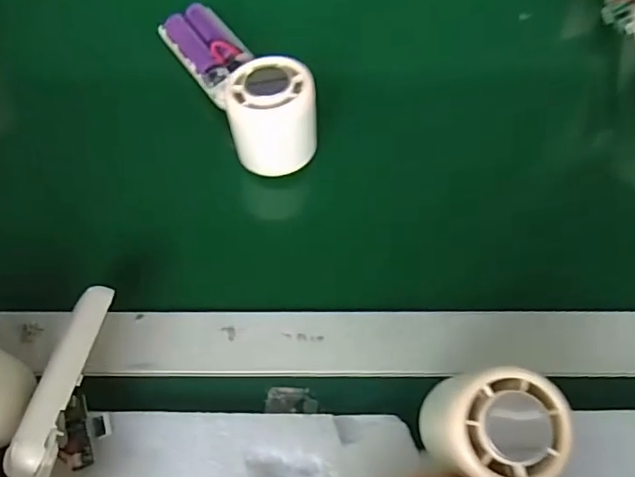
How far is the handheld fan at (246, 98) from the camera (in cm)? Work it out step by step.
Opposite edges: (192, 3), (299, 170)
Actual span ~ 13.9 cm
Apparent span = sqrt((299 - 192)**2 + (170 - 3)**2) = 198 px
Focal length ~ 540 px
Distance from the camera = focal length * actual span / apparent span = 540 * 13.9 / 198 = 37.9 cm
